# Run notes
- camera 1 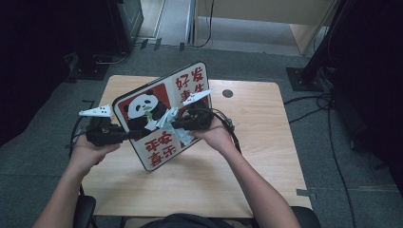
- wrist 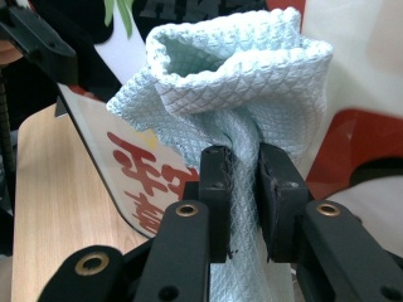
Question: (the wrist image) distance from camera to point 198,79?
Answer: 0.078 m

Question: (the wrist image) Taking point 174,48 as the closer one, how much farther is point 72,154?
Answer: 0.278 m

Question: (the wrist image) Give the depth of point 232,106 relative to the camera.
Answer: 0.085 m

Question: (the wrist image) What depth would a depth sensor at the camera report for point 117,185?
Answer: 0.226 m

